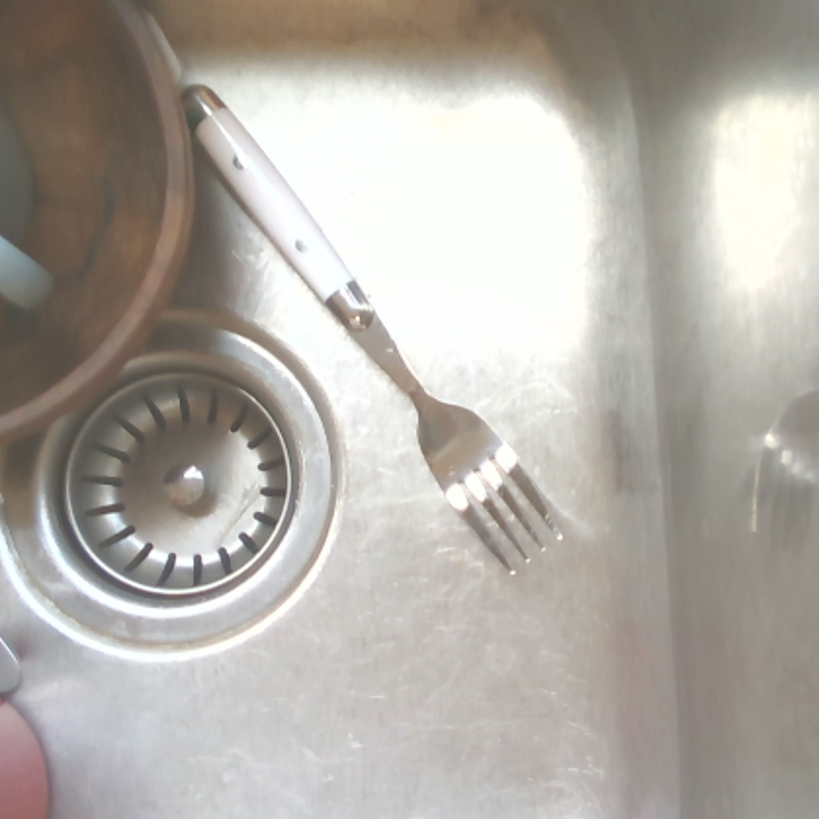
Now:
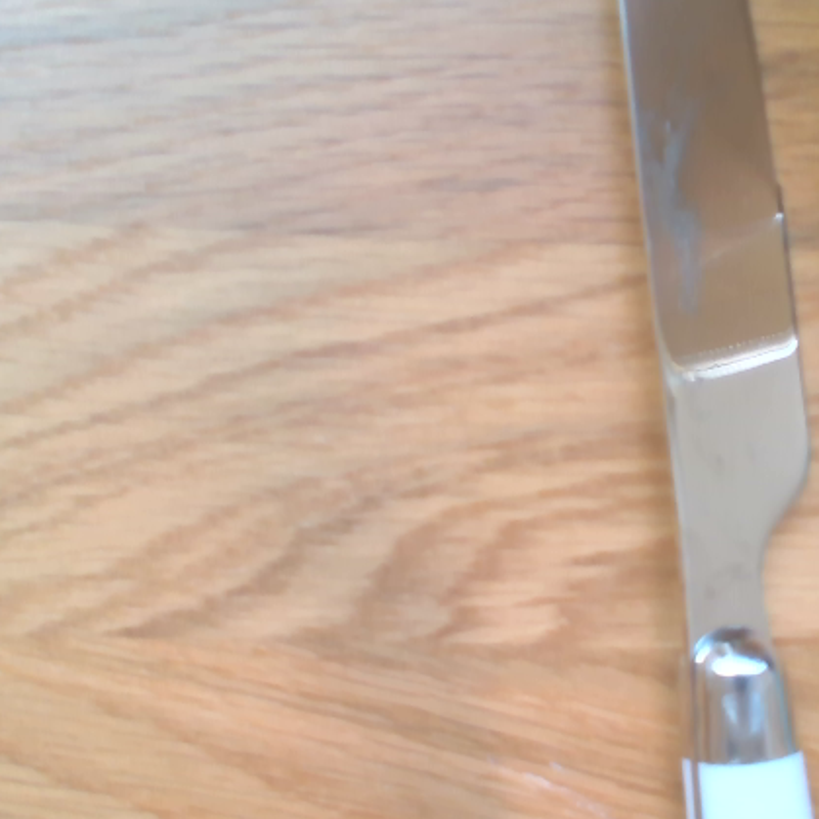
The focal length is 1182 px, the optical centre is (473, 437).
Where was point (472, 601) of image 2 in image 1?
out of view
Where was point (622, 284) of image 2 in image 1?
out of view
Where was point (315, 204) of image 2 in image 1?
out of view
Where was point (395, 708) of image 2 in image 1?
out of view
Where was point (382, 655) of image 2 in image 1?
out of view
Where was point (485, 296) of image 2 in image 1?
out of view
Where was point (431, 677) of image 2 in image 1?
out of view
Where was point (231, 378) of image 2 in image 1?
out of view
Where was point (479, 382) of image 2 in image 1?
out of view
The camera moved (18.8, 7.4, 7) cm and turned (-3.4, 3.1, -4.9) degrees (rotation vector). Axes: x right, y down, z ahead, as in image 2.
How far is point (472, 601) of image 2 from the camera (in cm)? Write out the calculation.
Match in image 1: out of view, so can't triangulate
Estimated depth ~ 15.8 cm
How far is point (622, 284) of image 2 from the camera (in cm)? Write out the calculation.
Match in image 1: out of view, so can't triangulate
Estimated depth ~ 15.9 cm
